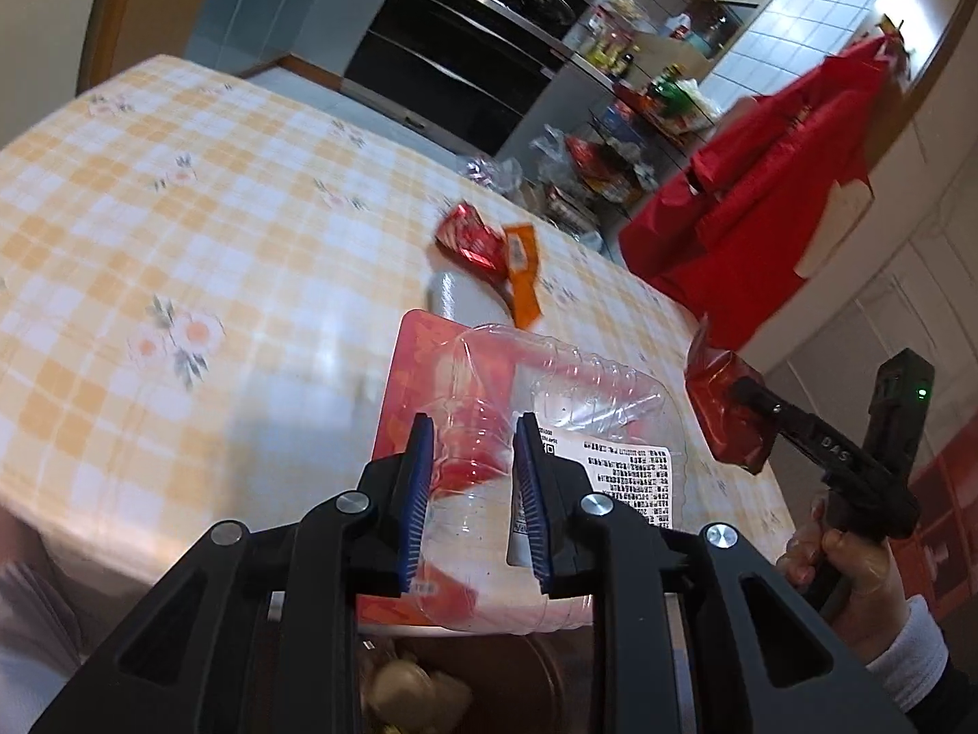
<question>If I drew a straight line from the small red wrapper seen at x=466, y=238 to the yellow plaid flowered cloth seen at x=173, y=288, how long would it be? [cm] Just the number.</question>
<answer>29.8</answer>
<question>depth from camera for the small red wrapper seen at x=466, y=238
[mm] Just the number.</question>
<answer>450</answer>
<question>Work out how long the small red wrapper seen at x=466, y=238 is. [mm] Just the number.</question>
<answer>93</answer>
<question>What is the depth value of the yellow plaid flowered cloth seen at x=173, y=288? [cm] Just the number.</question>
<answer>24.6</answer>
